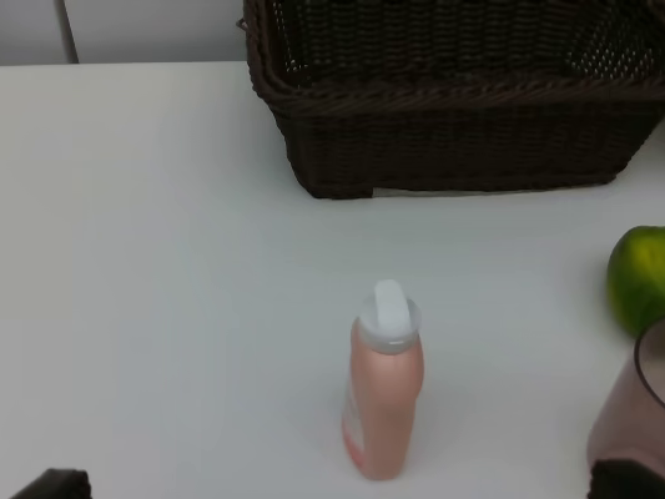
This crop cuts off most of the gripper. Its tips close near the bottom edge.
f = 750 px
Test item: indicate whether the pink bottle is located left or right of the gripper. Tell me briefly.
Going by the photo, right.

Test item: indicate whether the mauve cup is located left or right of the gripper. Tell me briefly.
Going by the photo, right.

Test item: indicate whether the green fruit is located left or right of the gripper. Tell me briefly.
Going by the photo, right.

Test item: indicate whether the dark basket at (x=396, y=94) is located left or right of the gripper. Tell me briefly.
Going by the photo, right.

